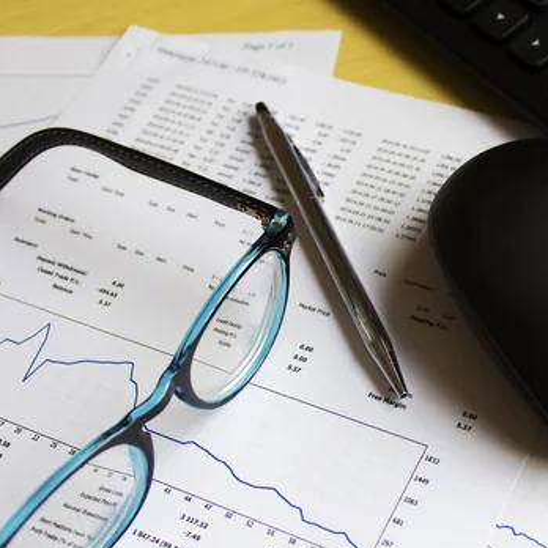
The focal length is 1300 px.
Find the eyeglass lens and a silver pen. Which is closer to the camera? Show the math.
Eyeglass lens: at (74, 522), depth ~ 33.9 cm
Silver pen: at (331, 248), depth ~ 38.8 cm
Depths: 33.9 < 38.8
Closer to the camera: eyeglass lens
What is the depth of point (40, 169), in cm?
42.0
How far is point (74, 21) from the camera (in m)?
0.459
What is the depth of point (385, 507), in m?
0.342
